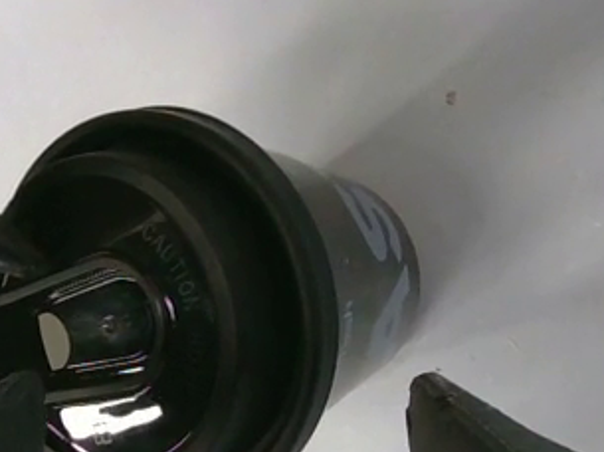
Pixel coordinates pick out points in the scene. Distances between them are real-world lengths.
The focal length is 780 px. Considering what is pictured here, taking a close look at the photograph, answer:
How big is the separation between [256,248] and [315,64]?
0.413 ft

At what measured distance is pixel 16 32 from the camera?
1.064 ft

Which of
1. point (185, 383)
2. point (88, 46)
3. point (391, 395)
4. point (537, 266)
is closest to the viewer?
point (185, 383)

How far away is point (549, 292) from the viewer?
0.223 metres

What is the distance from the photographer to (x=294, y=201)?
15.3cm

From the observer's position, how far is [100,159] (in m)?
0.155

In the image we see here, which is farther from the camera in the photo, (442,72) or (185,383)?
(442,72)

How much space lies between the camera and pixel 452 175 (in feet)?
0.776

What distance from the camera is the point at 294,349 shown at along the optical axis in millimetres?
149

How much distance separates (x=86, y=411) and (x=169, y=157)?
0.187 feet

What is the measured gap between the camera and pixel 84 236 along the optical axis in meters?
0.159

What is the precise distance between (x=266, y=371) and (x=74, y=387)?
46 millimetres

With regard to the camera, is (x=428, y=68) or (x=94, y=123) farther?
(x=428, y=68)

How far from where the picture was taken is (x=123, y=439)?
157 millimetres

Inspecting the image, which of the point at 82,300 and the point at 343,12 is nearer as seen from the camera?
the point at 82,300

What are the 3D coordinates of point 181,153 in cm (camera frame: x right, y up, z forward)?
(-2.4, 1.4, 15.5)

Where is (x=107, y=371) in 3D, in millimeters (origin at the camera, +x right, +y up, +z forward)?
(-41, -31, 159)

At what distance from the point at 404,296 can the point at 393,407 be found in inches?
1.87

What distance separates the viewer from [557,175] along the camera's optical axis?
8.76 inches

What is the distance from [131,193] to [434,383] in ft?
0.223

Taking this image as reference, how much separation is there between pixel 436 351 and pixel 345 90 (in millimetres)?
87

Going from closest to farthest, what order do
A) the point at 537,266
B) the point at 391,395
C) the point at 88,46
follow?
the point at 537,266, the point at 391,395, the point at 88,46

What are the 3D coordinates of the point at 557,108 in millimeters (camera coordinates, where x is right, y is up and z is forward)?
(69, 32, 223)
